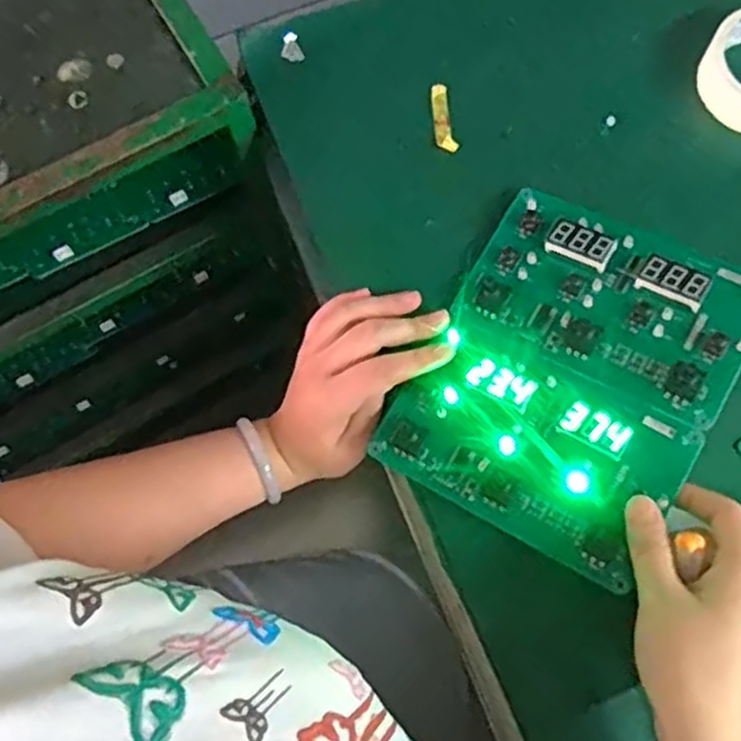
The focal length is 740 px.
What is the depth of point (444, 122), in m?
0.517
